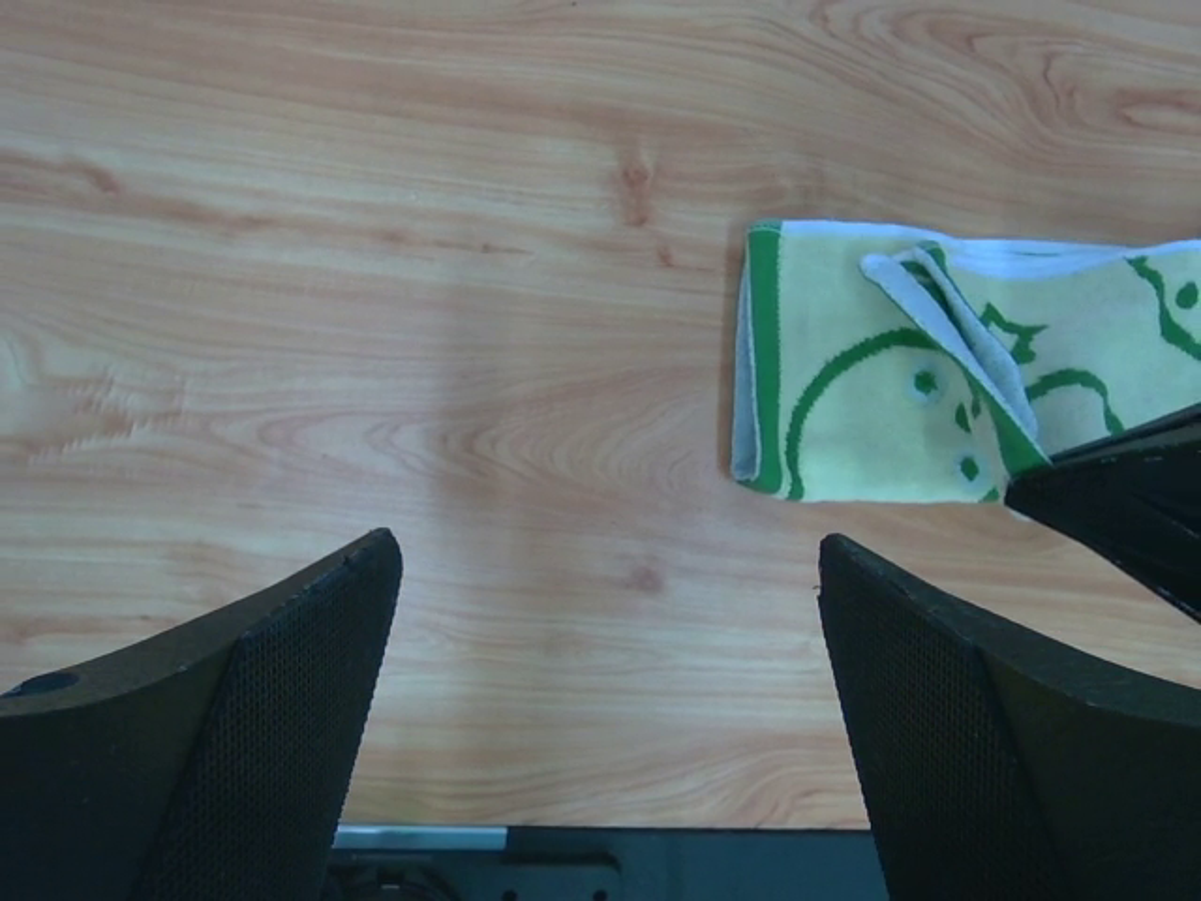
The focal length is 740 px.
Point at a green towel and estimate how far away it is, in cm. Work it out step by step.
Location: (914, 365)
Opposite edges: (964, 499), (972, 240)
Apparent size = √((972 − 964)² + (499 − 240)²) = 259 px
Physical size ≈ 11.9 cm
Distance = focal length × physical size ÷ apparent size = 740 × 11.9 ÷ 259 = 34.0 cm
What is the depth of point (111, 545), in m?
0.290
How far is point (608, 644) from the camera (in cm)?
32.5
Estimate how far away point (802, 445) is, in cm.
31.9
